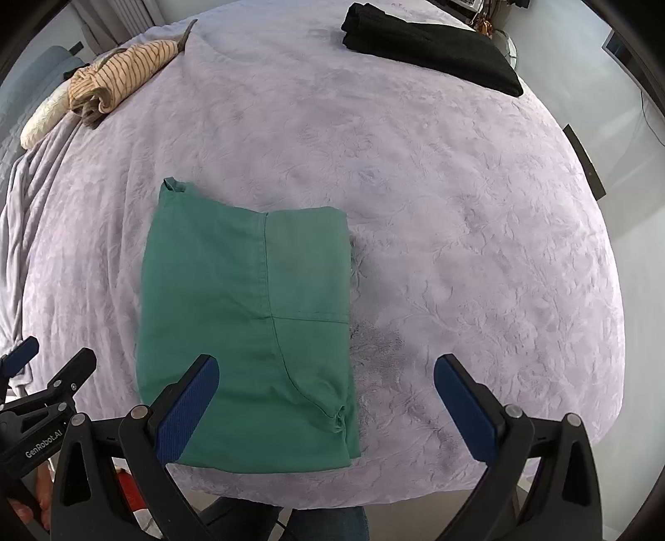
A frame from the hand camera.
whats closer to the camera the spot at pixel [399, 477] or the spot at pixel [446, 111]
Answer in a sentence. Of the spot at pixel [399, 477] and the spot at pixel [446, 111], the one in front from the camera's view is the spot at pixel [399, 477].
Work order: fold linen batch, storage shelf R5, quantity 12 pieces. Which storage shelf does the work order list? The work order lists storage shelf R5.
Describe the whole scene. A wide view looks down on a bed with a pale, textured cover, where a green folded garment lies close to the gripper. A black folded cloth and a striped rolled-up item lie towards the far side of the bed. Black gripper jaws with dark blue pads reach in from the bottom, and a person's legs are partly visible below the bed.
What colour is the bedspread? The bedspread is a pale lilac.
How far is the lilac embossed blanket near [457, 217] from where the picture was taken, in cm? Answer in a sentence. In this image, the depth of the lilac embossed blanket near [457, 217] is roughly 31.0 centimeters.
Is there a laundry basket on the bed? No, there isn't.
